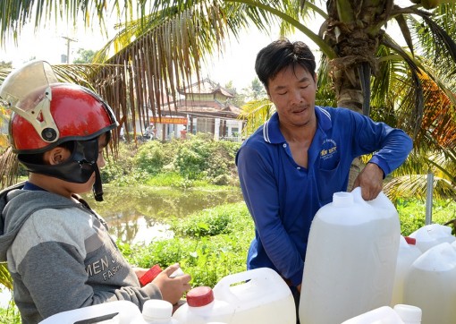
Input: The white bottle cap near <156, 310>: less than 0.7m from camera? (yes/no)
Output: no
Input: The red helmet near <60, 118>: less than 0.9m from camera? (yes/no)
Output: no
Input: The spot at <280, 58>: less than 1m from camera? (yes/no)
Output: no
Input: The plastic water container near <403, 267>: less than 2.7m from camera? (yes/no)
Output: yes
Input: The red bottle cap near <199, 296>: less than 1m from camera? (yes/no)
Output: no
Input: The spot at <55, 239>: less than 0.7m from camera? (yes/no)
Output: no
